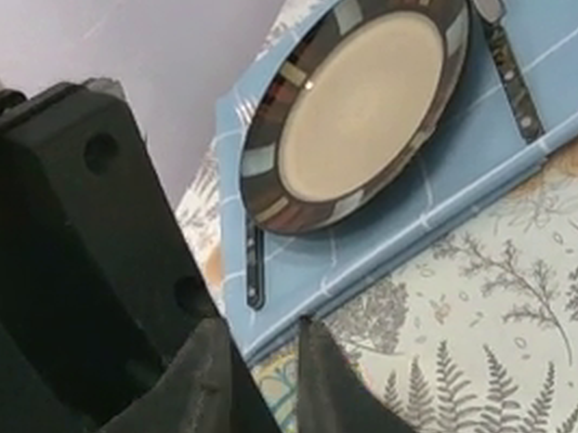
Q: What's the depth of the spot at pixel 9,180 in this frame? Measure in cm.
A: Depth: 15.4 centimeters.
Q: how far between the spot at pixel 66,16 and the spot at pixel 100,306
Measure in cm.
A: 64.8 centimeters
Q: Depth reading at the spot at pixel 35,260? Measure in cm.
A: 16.0 centimeters, roughly.
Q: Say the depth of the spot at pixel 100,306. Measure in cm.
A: Roughly 15.6 centimeters from the viewpoint.
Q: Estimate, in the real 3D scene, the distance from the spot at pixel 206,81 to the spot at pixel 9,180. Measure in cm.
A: About 69.3 centimeters apart.
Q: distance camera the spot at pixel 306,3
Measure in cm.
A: Roughly 79.6 centimeters from the viewpoint.
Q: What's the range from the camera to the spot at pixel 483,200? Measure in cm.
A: About 49.6 centimeters from the camera.
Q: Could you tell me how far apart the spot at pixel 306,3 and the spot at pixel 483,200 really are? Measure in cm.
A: Around 36.7 centimeters.
